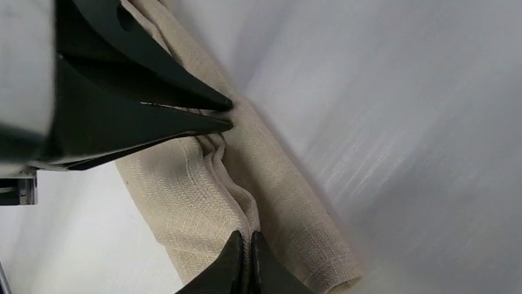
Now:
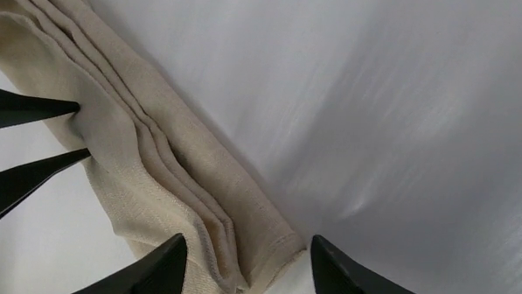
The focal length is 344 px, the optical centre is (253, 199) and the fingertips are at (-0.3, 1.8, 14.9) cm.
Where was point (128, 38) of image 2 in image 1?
[207, 49]
